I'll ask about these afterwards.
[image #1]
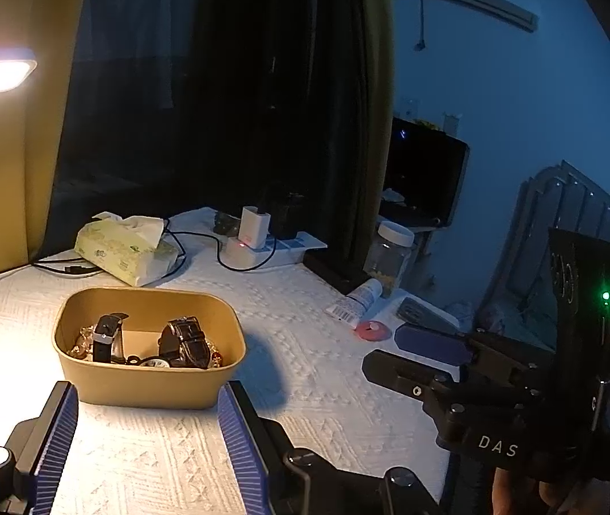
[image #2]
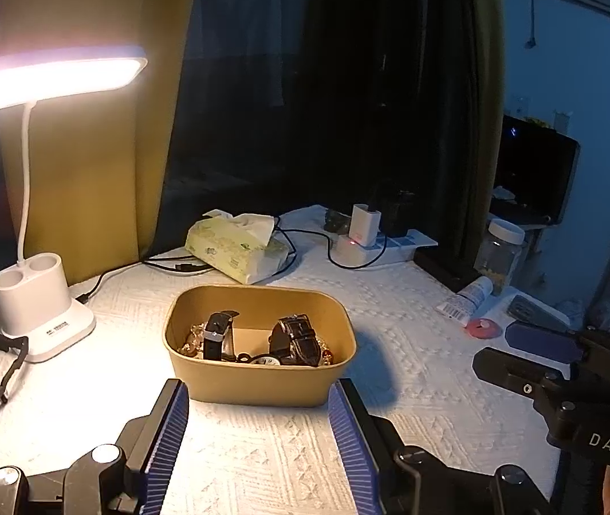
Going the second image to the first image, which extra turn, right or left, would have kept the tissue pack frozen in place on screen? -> left
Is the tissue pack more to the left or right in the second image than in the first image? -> right
